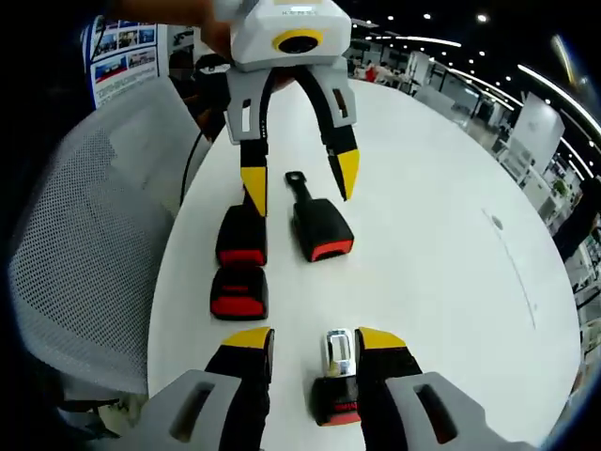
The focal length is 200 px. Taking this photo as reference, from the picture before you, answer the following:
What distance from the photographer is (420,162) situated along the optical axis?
0.395 m

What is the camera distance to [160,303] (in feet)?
0.542

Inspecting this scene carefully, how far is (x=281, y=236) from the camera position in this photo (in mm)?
235

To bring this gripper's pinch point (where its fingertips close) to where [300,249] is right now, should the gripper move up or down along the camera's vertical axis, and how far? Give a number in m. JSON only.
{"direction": "up", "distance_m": 0.042}

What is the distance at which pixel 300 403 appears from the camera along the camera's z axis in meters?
0.127

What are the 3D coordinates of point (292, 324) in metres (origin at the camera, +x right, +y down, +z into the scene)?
(-0.013, 0.087, 0.174)

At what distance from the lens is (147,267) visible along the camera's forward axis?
200mm

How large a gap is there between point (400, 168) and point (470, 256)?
0.720 ft

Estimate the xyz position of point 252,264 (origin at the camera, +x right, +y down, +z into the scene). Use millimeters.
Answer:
(-52, 31, 185)

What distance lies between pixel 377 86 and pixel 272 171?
139.1cm

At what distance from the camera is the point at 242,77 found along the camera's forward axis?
0.116 m

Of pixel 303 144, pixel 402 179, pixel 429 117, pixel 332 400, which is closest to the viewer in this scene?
pixel 332 400

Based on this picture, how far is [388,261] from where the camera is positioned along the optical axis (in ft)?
0.739

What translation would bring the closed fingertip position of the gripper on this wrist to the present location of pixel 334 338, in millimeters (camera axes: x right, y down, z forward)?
(21, 31, 30)

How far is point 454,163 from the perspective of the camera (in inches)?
17.36

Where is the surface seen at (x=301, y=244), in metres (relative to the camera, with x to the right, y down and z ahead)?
(-0.005, 0.014, 0.220)

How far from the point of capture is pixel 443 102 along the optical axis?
94.6cm

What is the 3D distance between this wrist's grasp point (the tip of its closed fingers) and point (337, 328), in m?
0.063

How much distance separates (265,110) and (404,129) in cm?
57.0

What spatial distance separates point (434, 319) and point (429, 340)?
26mm

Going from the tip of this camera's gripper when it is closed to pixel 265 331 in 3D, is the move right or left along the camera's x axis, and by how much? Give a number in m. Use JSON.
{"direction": "left", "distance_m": 0.027}

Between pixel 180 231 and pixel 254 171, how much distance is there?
0.481 ft

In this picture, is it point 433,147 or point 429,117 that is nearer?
point 433,147

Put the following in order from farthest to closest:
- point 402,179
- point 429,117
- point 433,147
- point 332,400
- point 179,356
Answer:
1. point 429,117
2. point 433,147
3. point 402,179
4. point 179,356
5. point 332,400

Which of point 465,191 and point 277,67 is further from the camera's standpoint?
point 465,191

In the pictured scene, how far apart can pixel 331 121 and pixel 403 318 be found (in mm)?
206

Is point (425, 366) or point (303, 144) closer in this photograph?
point (425, 366)
